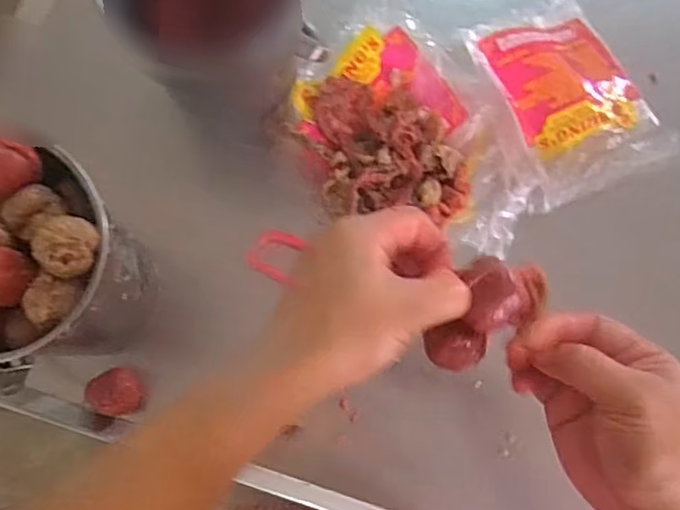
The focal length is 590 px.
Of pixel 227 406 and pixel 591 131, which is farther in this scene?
pixel 591 131

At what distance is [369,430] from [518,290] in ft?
0.68

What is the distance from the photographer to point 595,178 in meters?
0.49

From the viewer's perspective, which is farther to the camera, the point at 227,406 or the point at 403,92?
the point at 403,92

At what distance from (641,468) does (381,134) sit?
1.009ft

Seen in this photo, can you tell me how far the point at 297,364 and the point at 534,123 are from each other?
32.0cm

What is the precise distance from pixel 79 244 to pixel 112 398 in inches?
5.78

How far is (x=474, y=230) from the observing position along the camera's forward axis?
46.8cm

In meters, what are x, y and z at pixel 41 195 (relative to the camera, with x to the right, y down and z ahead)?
(-0.173, -0.032, 0.356)

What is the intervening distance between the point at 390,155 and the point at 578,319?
0.22 m

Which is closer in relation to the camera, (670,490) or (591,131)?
(670,490)

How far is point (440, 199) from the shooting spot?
0.47 meters

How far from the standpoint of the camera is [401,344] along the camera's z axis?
27.0cm

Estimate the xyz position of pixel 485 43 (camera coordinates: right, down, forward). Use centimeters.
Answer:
(11.0, -15.6, 46.8)

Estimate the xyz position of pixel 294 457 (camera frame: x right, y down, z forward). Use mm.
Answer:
(-35, 157, 439)

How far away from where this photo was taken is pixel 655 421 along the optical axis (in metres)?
0.27

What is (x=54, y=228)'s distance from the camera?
12.89 inches

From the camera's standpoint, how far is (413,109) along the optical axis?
48.2cm

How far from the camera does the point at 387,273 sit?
0.891 ft

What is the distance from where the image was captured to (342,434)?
0.44 metres

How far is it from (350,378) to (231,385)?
5.2 centimetres
